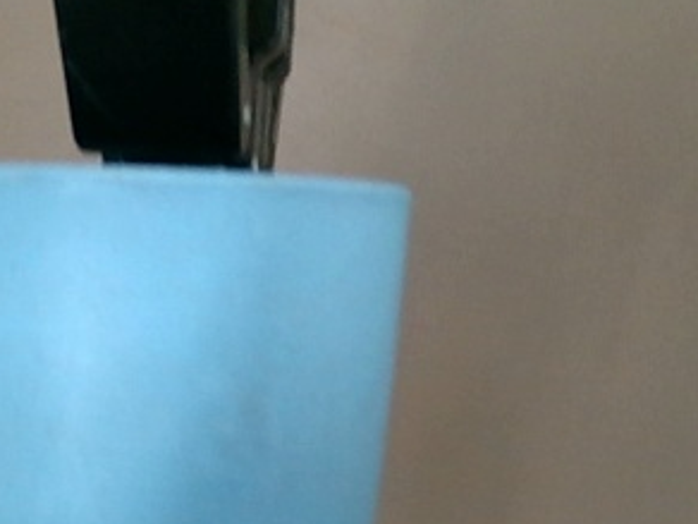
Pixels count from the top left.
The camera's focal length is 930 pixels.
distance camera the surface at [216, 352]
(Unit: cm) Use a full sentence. The surface at [216, 352] is at a depth of 11.4 cm.
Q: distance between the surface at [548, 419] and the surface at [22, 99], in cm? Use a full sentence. The distance of the surface at [548, 419] from the surface at [22, 99] is about 40.3 cm.
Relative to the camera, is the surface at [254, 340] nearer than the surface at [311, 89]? yes
